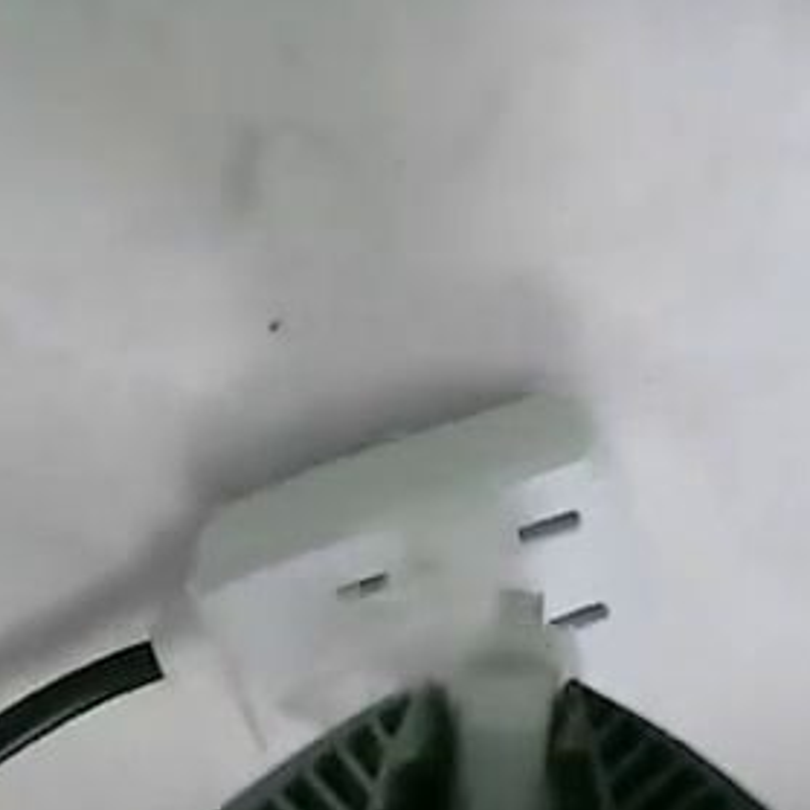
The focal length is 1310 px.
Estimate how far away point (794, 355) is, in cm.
21.1
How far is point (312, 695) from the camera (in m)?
0.188
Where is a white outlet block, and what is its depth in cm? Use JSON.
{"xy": [344, 585], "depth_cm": 18.3}
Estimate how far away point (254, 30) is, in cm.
17.7
